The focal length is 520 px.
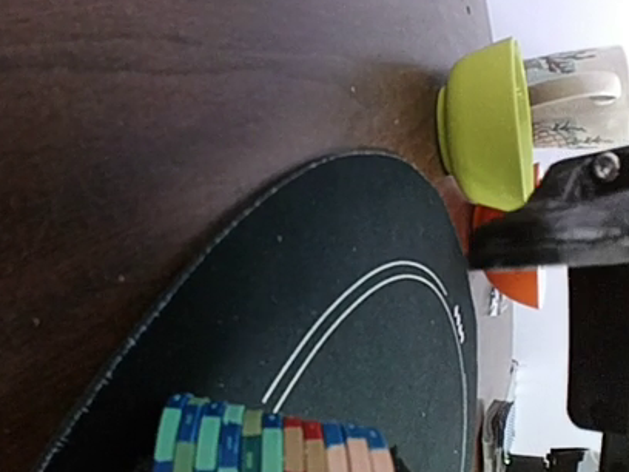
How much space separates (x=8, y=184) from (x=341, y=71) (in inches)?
5.30

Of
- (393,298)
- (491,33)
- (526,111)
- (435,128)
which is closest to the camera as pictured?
(393,298)

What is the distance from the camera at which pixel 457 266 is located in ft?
1.116

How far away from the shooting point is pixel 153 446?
0.095 m

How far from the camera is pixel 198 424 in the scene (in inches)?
3.12

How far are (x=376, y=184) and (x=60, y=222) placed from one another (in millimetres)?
141

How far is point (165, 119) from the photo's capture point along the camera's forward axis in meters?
0.103

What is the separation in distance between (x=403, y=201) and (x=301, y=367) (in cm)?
10.7

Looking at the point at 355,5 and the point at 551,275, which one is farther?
the point at 551,275

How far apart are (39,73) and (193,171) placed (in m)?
0.043

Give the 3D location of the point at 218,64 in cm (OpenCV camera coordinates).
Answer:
(-2.3, -4.1, 11.8)

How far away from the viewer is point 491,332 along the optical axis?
1.662 ft

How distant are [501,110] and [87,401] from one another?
0.811 feet

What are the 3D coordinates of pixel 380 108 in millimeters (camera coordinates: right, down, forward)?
(28, -54, 216)

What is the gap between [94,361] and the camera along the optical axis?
8.7 cm

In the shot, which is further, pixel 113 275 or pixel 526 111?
pixel 526 111

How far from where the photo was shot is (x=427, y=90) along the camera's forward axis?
11.34 inches

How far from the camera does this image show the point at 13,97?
0.071 meters

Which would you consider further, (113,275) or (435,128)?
(435,128)

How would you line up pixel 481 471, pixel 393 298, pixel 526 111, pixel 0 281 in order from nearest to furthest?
1. pixel 0 281
2. pixel 393 298
3. pixel 526 111
4. pixel 481 471

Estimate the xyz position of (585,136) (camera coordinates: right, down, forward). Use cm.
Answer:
(22.8, -8.0, 39.1)

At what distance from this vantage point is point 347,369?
0.179m

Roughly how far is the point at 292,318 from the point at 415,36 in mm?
194
